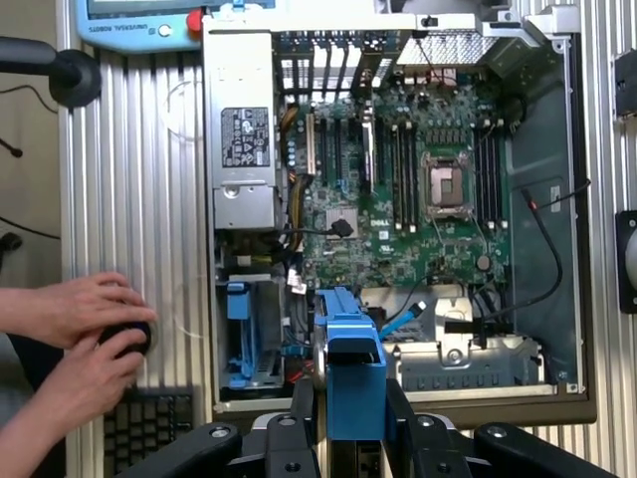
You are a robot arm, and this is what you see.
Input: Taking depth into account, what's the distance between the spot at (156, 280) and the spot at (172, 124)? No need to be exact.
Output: 9 inches
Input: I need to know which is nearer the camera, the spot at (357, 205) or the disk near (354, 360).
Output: the disk near (354, 360)
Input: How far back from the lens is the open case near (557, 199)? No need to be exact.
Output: 17 inches
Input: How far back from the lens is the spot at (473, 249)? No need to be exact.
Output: 23 inches
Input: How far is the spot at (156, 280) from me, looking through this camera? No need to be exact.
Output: 23 inches
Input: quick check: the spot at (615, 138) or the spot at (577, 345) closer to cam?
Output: the spot at (577, 345)
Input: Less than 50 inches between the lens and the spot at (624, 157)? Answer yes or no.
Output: yes
